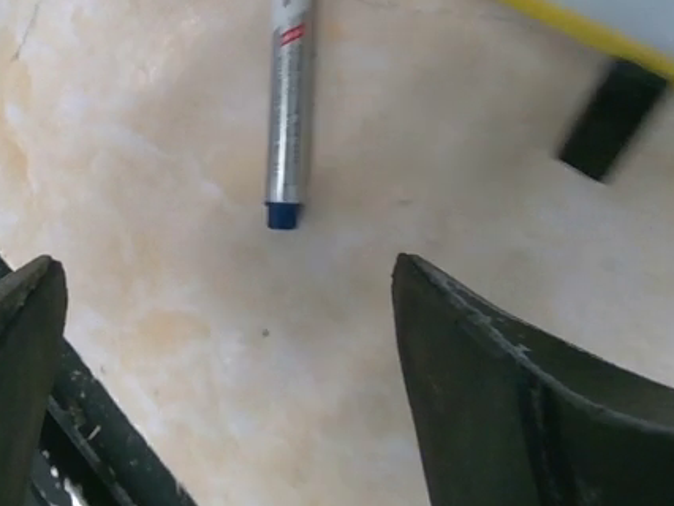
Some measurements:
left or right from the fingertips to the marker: Right
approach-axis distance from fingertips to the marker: 8 cm
